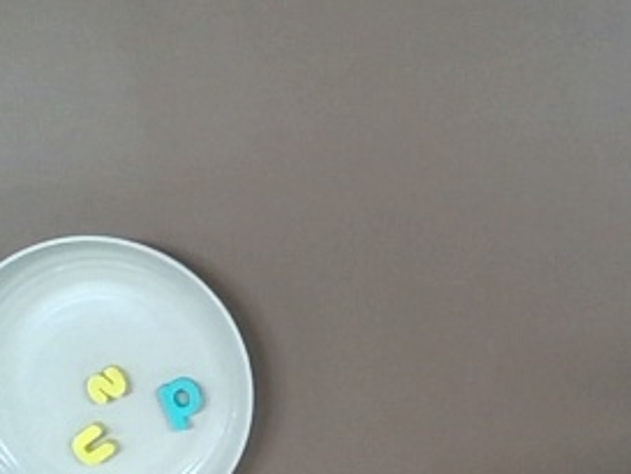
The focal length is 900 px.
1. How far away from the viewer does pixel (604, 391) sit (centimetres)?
Approximately 57.5 centimetres.
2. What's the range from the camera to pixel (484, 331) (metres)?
Approximately 0.574 metres.
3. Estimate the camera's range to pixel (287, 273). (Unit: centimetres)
Approximately 57.3 centimetres.
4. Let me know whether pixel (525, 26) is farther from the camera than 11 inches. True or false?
True.
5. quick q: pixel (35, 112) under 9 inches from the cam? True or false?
False.
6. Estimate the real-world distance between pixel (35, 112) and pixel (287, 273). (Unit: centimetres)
Approximately 18.6 centimetres.
